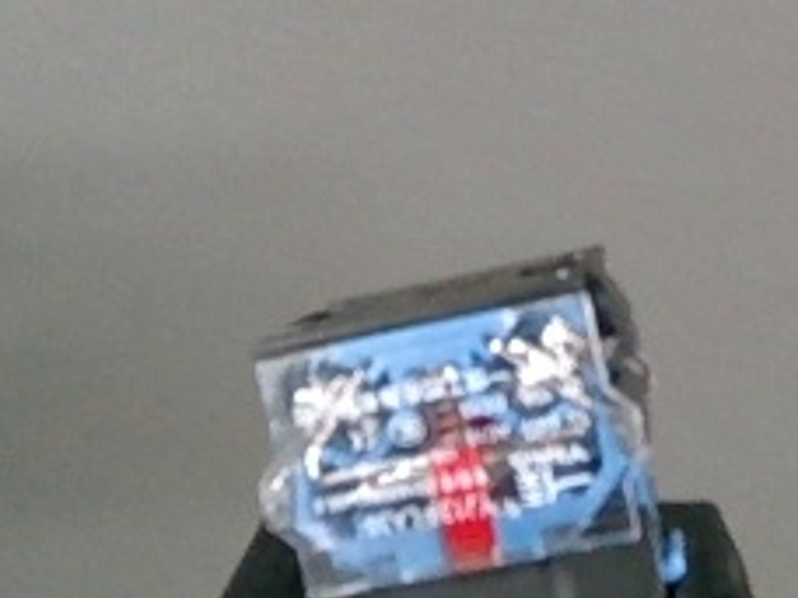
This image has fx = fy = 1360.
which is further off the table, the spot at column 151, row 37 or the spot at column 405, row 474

the spot at column 405, row 474

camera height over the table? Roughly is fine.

39 centimeters

